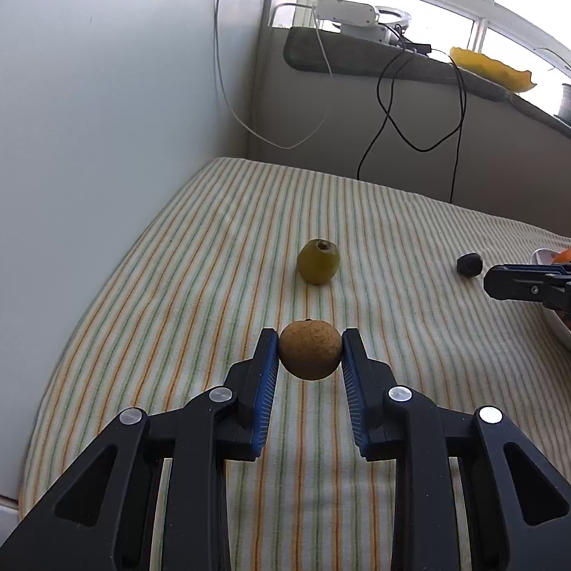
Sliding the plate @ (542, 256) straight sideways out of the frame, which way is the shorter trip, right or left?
Right

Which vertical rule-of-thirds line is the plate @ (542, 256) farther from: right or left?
Left

